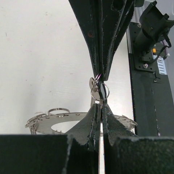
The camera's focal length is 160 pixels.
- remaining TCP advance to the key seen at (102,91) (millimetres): 21
